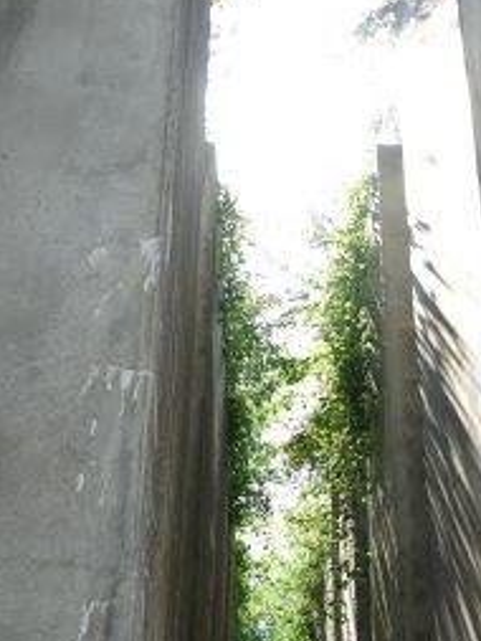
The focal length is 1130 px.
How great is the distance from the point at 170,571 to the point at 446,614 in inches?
43.8

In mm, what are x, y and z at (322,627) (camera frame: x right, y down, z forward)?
(828, 3101, 11178)

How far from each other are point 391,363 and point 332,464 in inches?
72.3

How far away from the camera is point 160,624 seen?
383cm

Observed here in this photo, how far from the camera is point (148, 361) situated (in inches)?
133

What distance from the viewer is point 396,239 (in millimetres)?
6948

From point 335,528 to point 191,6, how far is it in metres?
5.30

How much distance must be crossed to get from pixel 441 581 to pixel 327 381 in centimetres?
345

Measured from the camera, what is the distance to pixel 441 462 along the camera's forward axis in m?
4.78

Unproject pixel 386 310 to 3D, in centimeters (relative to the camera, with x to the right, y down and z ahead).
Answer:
(88, -6, 673)

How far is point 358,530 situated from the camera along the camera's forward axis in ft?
27.0

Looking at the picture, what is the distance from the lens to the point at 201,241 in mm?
6126

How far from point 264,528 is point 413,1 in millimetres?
6036

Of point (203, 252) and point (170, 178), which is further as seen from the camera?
point (203, 252)

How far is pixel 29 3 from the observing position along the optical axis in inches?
167

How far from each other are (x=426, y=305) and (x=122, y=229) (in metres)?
2.02

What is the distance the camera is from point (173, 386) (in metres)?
4.28

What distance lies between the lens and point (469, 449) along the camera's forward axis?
4053mm

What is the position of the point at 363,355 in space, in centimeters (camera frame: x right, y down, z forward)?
(83, 24, 756)
